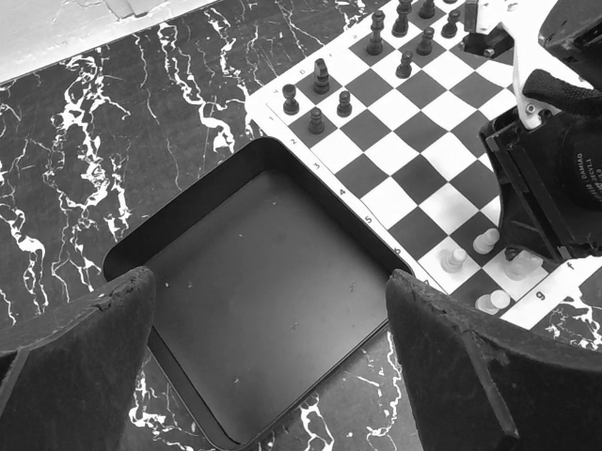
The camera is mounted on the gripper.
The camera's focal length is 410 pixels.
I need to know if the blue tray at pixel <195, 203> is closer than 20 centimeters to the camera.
no

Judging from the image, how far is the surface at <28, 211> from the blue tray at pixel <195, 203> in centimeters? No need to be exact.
19 centimeters

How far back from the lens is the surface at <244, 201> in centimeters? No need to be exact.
38 centimeters

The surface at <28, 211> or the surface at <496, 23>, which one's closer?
the surface at <496, 23>

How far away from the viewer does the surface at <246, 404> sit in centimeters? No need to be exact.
32 centimeters

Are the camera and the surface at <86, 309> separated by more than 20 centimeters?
no

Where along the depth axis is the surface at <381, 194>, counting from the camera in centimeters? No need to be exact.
38 centimeters

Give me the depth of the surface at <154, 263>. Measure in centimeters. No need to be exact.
37 centimeters

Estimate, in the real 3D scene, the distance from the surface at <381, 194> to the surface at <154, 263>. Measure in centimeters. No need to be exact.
22 centimeters

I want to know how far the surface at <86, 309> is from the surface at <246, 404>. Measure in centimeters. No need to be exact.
25 centimeters

